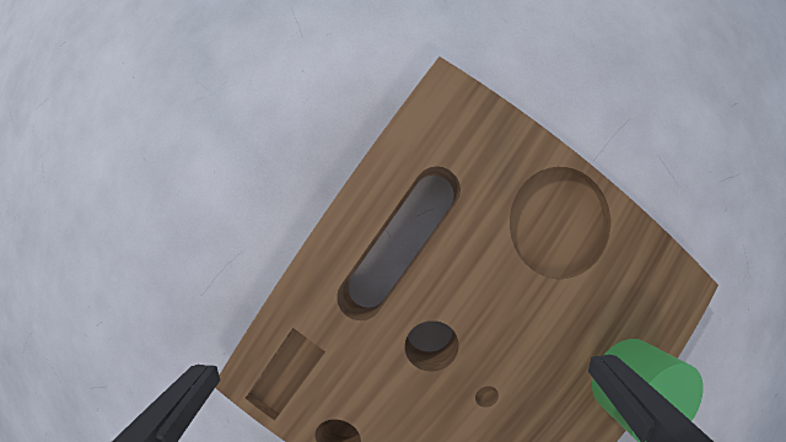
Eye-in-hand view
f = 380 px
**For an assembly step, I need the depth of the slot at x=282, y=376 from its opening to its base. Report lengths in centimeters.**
0.7

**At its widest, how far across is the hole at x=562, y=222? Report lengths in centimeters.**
4.6

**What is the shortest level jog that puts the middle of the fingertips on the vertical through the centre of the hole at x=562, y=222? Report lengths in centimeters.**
7.3

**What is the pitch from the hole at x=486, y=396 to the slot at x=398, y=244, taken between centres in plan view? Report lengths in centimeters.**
7.5

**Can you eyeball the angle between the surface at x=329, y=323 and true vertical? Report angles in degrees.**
90

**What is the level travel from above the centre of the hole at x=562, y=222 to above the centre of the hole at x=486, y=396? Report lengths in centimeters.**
7.9

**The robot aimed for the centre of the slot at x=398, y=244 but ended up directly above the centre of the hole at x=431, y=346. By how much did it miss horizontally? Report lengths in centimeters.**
4.4

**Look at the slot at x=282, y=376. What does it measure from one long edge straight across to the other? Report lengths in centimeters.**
1.7

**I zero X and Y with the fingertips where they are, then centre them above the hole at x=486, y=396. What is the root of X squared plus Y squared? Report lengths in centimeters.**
5.0

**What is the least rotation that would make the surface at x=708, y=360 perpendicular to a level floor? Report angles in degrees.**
90

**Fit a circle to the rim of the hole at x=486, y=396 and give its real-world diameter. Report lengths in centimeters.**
1.0

